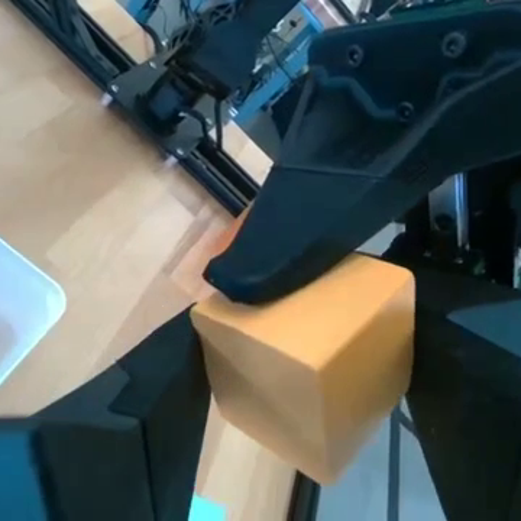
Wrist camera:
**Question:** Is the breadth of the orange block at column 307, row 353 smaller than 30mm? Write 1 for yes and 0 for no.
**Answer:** 0

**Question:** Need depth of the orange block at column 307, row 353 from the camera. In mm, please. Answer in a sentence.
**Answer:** The z-distance from the camera to the orange block at column 307, row 353 is 79mm.

